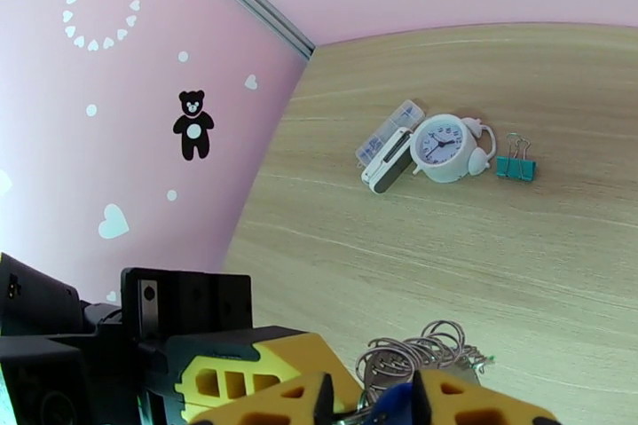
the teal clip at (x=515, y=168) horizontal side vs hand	right
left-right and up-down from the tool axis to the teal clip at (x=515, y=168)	right by 18.3 cm and down by 8.1 cm
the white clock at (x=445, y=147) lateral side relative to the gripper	right
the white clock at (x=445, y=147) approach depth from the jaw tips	41.8 cm
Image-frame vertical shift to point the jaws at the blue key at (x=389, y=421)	down
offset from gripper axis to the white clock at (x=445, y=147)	right by 10.3 cm and down by 7.9 cm
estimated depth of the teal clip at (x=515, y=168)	44.2 cm
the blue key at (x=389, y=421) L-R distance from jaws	right by 0.4 cm
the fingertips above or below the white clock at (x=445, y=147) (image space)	below
